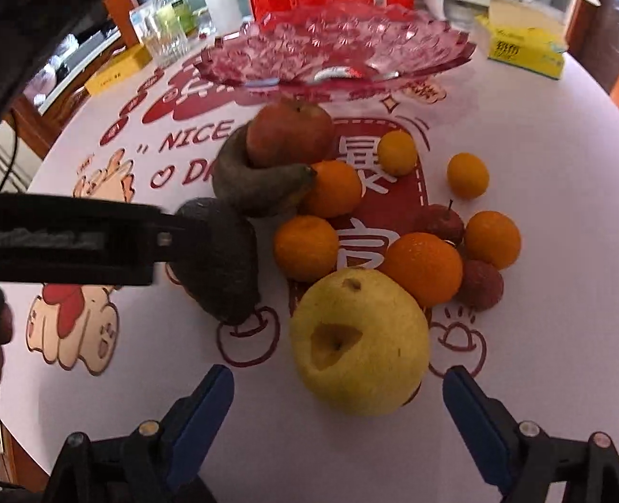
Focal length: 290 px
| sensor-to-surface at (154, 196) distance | 0.256 meters |
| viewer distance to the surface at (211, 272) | 0.157 meters |
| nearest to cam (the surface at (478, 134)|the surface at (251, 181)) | The surface at (251, 181) |
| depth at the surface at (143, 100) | 0.379 meters |
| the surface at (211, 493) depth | 0.135 meters |
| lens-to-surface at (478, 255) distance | 0.155 meters |
